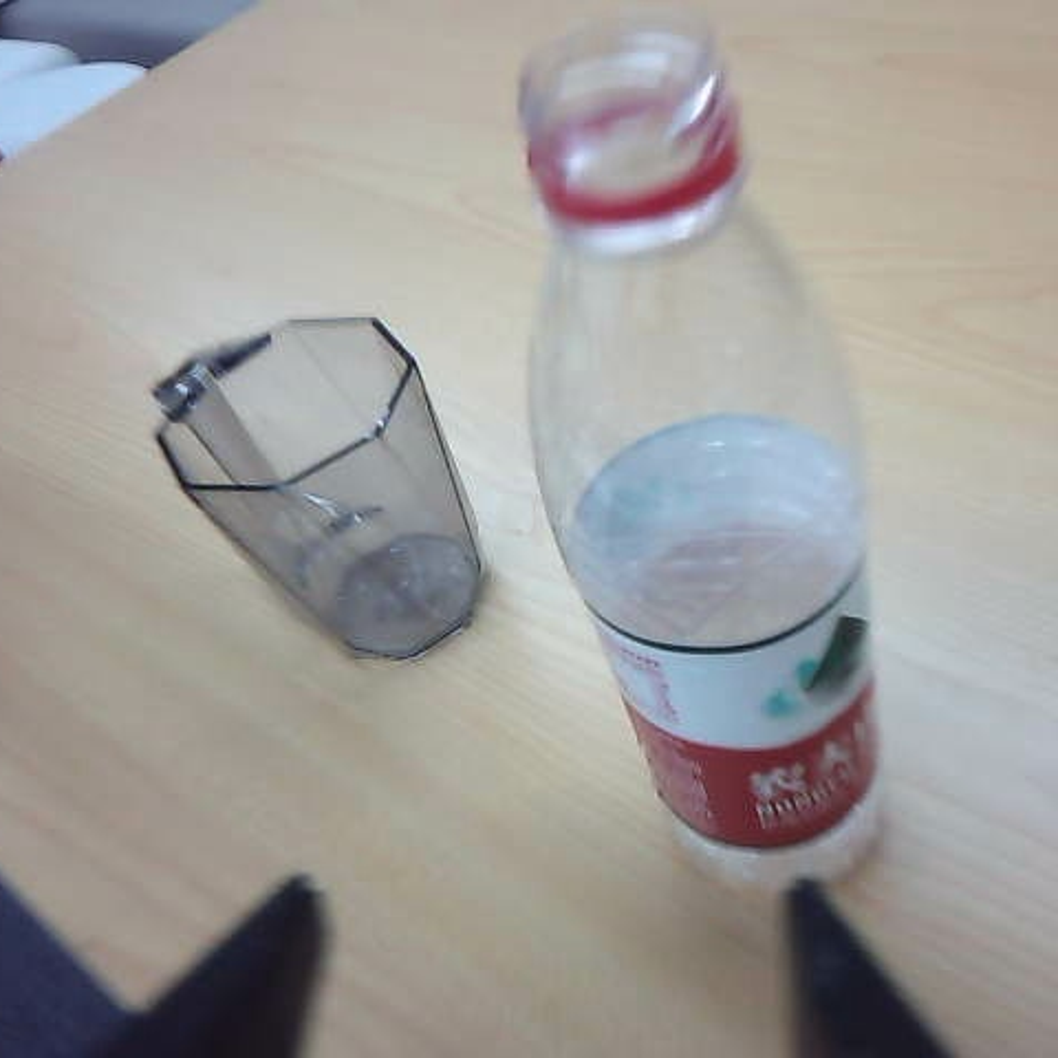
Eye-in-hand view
Input: the mug located at (329, 486), width
Report lengths in centimetres. No need to be exact.
Output: 7cm
Input: Identify the one closer to the camera: the bottle located at (702, 510) or the mug located at (329, 486).
Output: The bottle
Input: I'd like the real length of the mug located at (329, 486), please. Report lengths in centimetres. No need to be exact.
Output: 12cm
